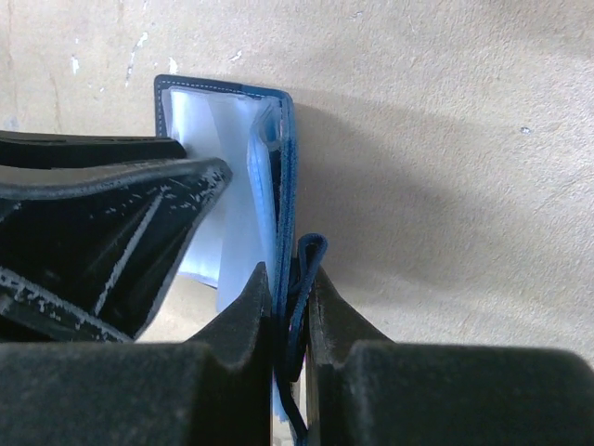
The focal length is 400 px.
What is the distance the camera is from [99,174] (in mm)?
127

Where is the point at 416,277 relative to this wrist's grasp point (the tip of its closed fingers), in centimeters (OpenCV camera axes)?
(5.2, 0.5, 1.8)

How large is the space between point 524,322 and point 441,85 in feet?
0.309

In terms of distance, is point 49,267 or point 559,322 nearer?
point 49,267

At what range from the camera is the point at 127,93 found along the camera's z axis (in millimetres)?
210

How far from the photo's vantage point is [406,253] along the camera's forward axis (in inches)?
6.53

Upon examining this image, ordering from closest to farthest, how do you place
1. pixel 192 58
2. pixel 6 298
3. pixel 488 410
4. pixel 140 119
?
pixel 488 410
pixel 6 298
pixel 192 58
pixel 140 119

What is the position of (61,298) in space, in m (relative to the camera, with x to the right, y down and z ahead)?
(-0.072, 0.023, 0.122)

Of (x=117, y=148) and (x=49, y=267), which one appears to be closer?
(x=49, y=267)

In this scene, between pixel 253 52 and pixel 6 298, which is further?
pixel 253 52

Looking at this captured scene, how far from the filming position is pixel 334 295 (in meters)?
0.110

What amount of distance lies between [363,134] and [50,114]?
0.197 m

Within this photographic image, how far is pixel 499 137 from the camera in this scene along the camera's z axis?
13.8 centimetres

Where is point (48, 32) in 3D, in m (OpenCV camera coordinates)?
(-0.138, -0.106, 0.223)

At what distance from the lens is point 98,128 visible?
227mm

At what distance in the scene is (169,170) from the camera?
14.9 centimetres

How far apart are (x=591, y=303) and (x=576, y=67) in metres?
0.080

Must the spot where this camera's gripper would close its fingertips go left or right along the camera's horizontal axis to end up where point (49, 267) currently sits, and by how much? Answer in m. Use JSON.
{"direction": "left", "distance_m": 0.072}

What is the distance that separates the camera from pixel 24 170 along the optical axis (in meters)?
0.111

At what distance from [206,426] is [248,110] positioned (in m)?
0.151

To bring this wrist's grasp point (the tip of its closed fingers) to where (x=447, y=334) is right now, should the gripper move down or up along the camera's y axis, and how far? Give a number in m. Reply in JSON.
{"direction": "down", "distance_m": 0.029}

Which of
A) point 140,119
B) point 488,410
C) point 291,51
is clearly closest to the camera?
point 488,410

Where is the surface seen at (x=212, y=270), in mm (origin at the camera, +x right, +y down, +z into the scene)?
(-43, 24, 205)

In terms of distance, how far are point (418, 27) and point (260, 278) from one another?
101 millimetres

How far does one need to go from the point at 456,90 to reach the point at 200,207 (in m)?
0.106

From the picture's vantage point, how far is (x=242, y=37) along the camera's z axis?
170 millimetres

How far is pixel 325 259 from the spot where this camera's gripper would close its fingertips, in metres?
0.038
